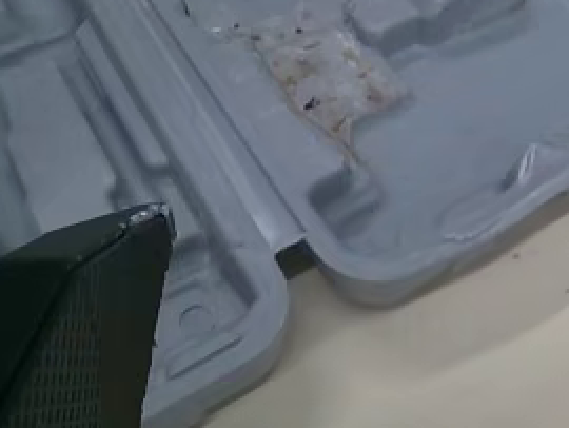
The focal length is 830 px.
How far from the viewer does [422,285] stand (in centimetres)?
19.6

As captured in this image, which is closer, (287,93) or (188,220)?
(188,220)

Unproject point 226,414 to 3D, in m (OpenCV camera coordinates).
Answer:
(-0.012, 0.042, 0.184)

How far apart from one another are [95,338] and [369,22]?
165 mm

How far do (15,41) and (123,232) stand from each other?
0.164m

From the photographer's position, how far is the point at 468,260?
197 millimetres

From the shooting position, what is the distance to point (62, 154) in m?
0.207

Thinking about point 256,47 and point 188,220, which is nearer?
point 188,220

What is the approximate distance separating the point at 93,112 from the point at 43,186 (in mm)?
25

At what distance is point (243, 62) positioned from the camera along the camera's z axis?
0.217 m

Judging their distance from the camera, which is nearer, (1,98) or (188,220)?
(188,220)

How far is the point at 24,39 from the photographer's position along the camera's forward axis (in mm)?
236

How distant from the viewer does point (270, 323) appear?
174mm

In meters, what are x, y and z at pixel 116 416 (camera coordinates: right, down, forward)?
(-0.016, 0.020, 0.085)

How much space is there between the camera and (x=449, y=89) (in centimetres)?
21.8

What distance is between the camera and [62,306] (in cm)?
7.5

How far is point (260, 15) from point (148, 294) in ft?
0.516

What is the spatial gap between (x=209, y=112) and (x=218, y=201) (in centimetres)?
2.8

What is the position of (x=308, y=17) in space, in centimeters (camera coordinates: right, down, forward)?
(0.7, -5.7, 23.7)

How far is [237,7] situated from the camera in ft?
0.794
